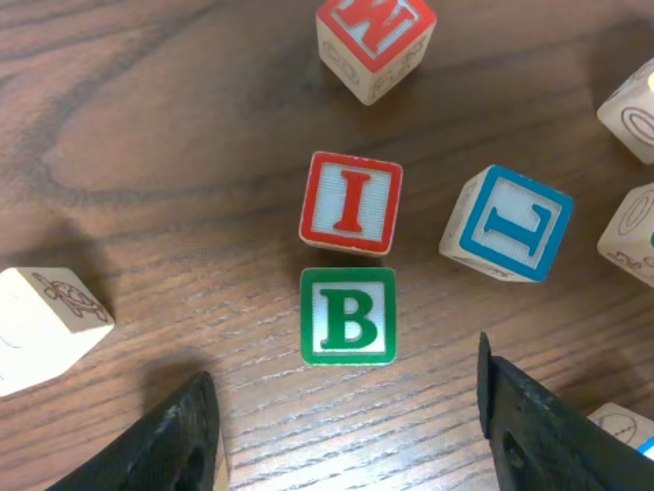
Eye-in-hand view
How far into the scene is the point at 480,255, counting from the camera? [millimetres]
139
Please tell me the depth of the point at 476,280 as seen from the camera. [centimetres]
16.9
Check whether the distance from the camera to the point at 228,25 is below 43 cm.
yes
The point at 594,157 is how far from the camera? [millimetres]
171
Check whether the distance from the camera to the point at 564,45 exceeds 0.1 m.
yes
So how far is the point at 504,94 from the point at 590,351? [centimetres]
10.5
